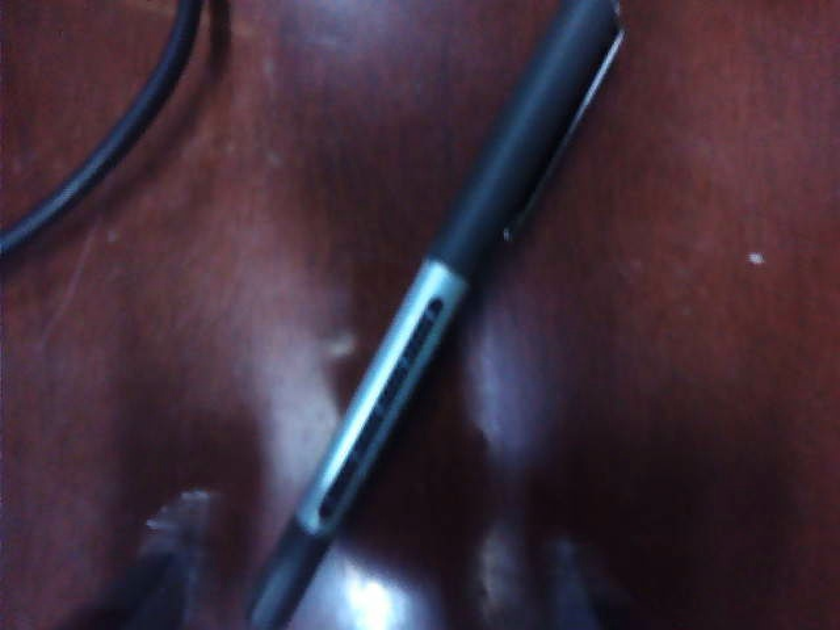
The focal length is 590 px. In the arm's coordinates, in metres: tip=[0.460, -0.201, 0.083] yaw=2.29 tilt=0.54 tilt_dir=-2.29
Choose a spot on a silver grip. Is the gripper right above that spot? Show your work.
Silver grip: pixel (395, 381)
Spot straight below the gripper: (394, 508)
Gap right in the picture ≈ 0.001 m
Gap up in the picture ≈ 0.026 m
Picture right, in the arm's axes = (cos(yaw), sin(yaw)) = (cos(2.29), sin(2.29)) = (-0.659, 0.752)
Picture up, in the arm's axes = (-sin(yaw), cos(yaw)) = (-0.752, -0.659)
Move = gap right · picture right + gap up · picture up = 0.001 · (-0.659, 0.752) + 0.026 · (-0.752, -0.659) = (-0.020, -0.016) m
Goal = tip + move = (0.460, -0.201) + (-0.020, -0.016) = (0.440, -0.217) m
Distance to move = √((-0.020)² + (-0.016)²) = 0.026 m
Lined up (within 0.02 m)? 0.026 ≥ 0.02, so no
